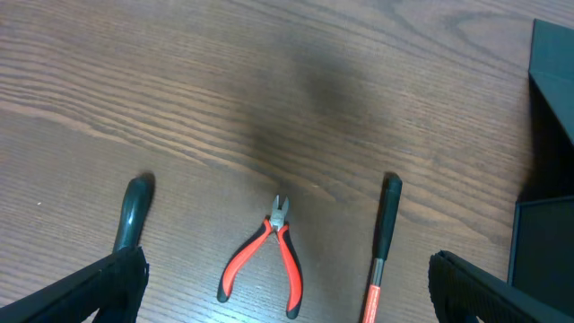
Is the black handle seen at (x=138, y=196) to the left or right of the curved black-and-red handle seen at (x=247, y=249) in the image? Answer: left
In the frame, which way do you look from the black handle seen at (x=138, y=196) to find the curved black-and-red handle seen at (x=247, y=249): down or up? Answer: down
